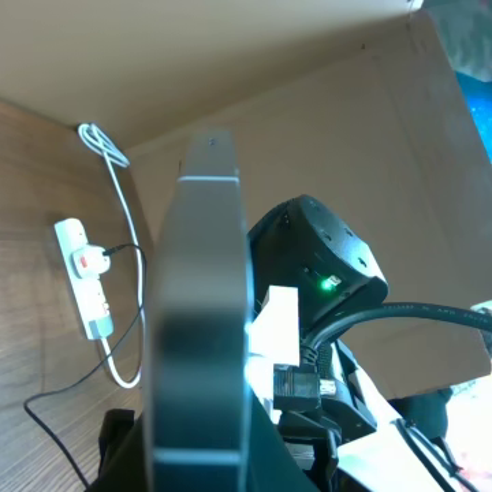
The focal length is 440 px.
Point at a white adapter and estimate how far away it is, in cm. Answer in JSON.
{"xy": [88, 264], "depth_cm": 69.9}
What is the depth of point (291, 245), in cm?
21.3
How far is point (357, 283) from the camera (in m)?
0.21
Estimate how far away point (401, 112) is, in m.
0.97
